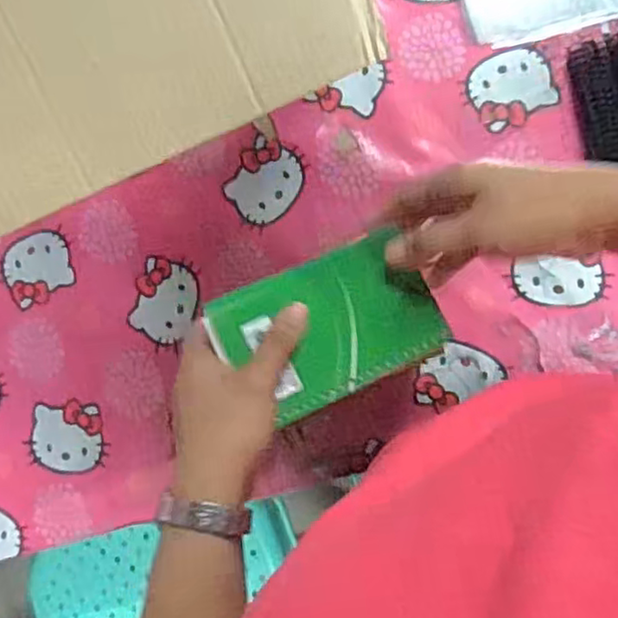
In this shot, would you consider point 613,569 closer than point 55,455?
Yes

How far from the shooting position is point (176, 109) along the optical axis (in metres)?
0.401

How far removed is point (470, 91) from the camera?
630 mm

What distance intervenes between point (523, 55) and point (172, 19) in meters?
0.379

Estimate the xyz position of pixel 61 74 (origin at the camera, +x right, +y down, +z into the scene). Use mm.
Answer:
(-154, -146, 394)

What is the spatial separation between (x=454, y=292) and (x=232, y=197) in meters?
0.237

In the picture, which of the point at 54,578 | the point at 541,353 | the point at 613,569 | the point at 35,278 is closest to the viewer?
the point at 613,569

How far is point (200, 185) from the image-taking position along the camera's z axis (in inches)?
25.89

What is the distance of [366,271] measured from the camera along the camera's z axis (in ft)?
1.347

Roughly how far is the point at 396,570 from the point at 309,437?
1.279 feet

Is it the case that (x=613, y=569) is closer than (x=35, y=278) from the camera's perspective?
Yes

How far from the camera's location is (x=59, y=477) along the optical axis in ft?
2.224

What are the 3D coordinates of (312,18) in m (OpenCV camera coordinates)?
(0.001, -0.176, 0.385)

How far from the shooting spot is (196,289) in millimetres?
664

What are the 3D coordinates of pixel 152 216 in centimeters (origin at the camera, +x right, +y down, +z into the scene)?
(-16.2, -9.7, 66.5)

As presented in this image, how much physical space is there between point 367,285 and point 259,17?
0.176 meters

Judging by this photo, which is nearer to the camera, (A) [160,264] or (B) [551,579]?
(B) [551,579]

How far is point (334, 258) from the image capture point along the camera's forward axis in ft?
1.370

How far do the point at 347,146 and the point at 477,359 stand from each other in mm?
240

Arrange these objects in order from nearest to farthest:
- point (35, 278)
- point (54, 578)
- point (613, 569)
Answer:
1. point (613, 569)
2. point (35, 278)
3. point (54, 578)

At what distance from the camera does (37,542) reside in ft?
2.232

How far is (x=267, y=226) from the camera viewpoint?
2.156 feet

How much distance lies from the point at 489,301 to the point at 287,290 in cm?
27.4
